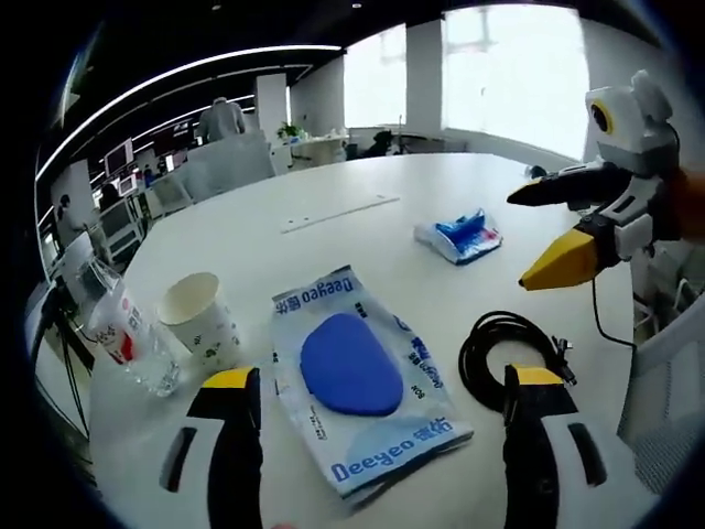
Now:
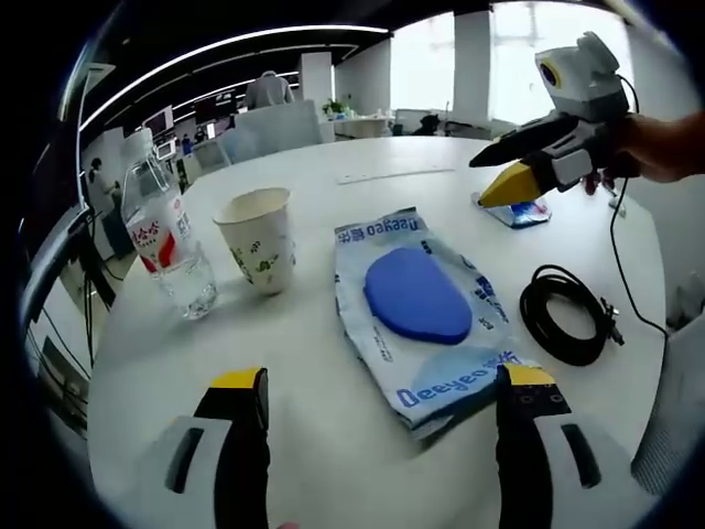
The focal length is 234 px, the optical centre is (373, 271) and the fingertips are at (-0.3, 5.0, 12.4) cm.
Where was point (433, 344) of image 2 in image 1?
[364, 418]
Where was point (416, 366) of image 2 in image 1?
[349, 441]
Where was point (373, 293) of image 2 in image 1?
[308, 372]
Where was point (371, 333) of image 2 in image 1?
[308, 413]
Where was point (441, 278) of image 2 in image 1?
[374, 345]
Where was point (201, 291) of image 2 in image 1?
[165, 370]
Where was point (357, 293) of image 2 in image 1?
[294, 370]
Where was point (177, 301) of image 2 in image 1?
[147, 383]
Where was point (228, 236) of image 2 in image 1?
[172, 330]
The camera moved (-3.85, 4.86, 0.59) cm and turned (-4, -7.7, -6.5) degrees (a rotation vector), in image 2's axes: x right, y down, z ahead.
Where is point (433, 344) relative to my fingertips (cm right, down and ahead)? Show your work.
In image 1: (364, 418)
Lens distortion: too large to triangulate
Depth by eye ≈ 15.3 cm
Right of the camera ≈ 4.1 cm
Down from the camera ≈ 5.1 cm
From the fingertips = (right, down, depth) - fingertips = (4.1, 5.1, 15.3) - (-0.3, 5.0, 12.4) = (4.4, 0.1, 2.9) cm
Would the fingertips close on that exact spot? no
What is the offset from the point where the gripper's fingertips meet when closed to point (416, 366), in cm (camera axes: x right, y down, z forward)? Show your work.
In image 1: (349, 441)
Lens distortion: too large to triangulate
Depth by eye ≈ 13.6 cm
Right of the camera ≈ 2.7 cm
Down from the camera ≈ 5.9 cm
From the fingertips = (right, down, depth) - fingertips = (2.7, 5.9, 13.6) - (-0.3, 5.0, 12.4) = (3.0, 0.9, 1.2) cm
Would the fingertips close on that exact spot? maybe
